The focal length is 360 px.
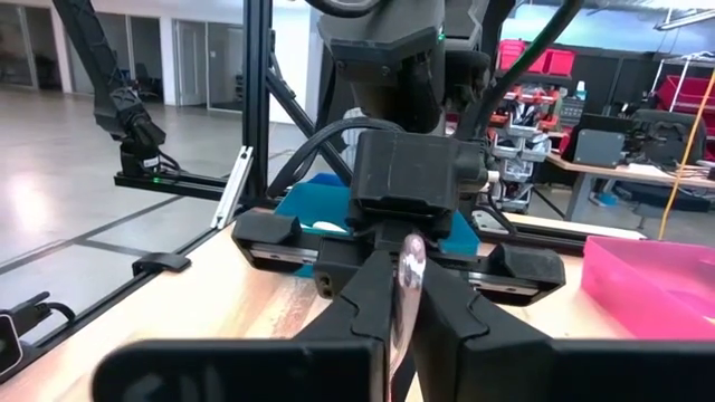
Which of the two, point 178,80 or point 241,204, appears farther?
point 178,80

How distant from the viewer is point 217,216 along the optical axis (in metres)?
0.556

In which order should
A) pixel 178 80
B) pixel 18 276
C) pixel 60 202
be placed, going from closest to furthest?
pixel 18 276 → pixel 60 202 → pixel 178 80

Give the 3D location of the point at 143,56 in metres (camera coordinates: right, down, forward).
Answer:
(-2.883, -1.999, 4.824)

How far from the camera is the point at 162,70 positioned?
4.827 meters

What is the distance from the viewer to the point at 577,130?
2006 millimetres

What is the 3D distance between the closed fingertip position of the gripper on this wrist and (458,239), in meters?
0.365

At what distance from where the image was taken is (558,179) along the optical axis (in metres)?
2.568

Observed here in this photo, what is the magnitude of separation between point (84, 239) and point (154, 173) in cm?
186.0

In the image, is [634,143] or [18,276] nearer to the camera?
[18,276]

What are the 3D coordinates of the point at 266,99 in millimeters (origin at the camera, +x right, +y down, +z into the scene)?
(-152, -174, 597)

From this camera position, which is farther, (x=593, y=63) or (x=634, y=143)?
(x=593, y=63)

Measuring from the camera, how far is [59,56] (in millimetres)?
4589

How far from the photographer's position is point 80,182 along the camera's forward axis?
9.330 ft

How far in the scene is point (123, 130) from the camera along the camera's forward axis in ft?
2.088

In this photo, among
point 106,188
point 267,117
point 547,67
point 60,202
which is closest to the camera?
point 267,117

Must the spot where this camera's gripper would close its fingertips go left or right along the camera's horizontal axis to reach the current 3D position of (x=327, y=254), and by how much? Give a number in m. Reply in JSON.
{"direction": "left", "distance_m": 0.026}

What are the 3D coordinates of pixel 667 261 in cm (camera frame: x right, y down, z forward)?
(43.3, 7.9, 50.3)

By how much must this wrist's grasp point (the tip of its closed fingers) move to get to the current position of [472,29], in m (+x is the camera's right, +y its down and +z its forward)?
(0.070, -0.143, 0.147)

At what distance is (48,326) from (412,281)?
38.2 cm

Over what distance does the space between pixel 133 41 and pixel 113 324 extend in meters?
5.718

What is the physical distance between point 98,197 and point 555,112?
10.311 ft

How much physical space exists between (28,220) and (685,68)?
574.8 centimetres

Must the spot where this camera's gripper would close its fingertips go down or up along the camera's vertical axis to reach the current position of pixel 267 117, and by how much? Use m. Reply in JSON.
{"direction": "up", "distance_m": 0.165}

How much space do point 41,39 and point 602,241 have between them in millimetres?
6237

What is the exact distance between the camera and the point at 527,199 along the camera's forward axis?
7.264 feet

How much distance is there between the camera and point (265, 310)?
368 millimetres
